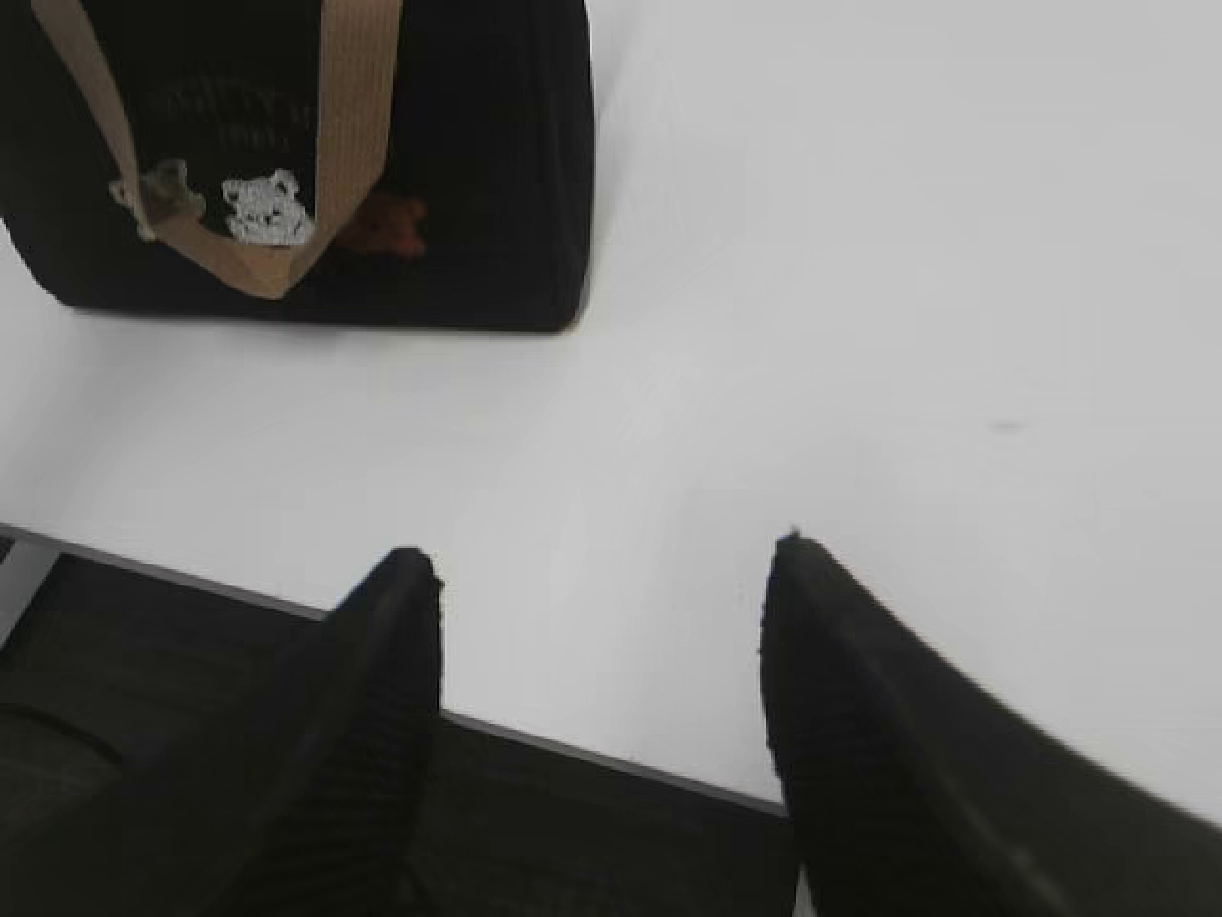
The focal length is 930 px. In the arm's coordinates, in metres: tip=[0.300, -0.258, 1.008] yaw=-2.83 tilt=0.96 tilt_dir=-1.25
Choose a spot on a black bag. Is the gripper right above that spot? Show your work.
Black bag: pixel (461, 151)
Going straight down, the gripper lands at: (609, 846)
Offset right in the image ~ -0.051 m
Offset up in the image ~ 0.232 m
Image right, in the arm's axes = (cos(yaw), sin(yaw)) = (cos(-2.83), sin(-2.83)) = (-0.952, -0.307)
Image up, in the arm's axes = (-sin(yaw), cos(yaw)) = (0.307, -0.952)
Move = offset right * image right + offset up * image up = -0.051 * (-0.952, -0.307) + 0.232 * (0.307, -0.952) = (0.120, -0.205) m
Target = tip + move = (0.300, -0.258) + (0.120, -0.205) = (0.420, -0.463) m
Distance to move = sqrt(0.120**2 + (-0.205)**2) = 0.238 m
Lined up (within 0.02 m)? 0.238 >= 0.02, so no
